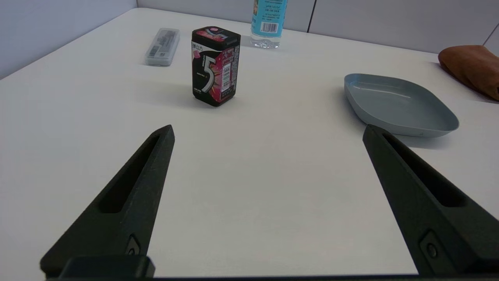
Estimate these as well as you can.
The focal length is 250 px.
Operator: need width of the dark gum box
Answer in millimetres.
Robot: 53
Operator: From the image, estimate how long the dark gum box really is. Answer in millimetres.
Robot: 89
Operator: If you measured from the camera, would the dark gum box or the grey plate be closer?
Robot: dark gum box
